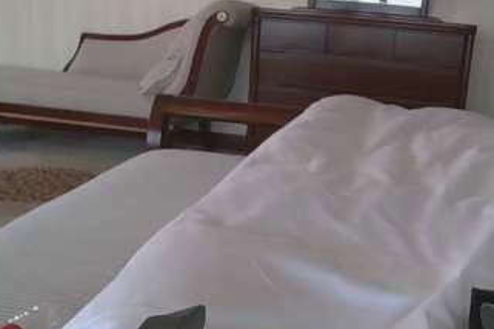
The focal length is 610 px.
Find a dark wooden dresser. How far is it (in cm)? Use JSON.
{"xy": [311, 54], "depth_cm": 318.3}
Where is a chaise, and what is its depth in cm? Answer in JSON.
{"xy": [116, 74], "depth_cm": 366.7}
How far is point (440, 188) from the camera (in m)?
0.874
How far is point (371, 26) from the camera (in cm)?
310.7
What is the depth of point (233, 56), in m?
3.325
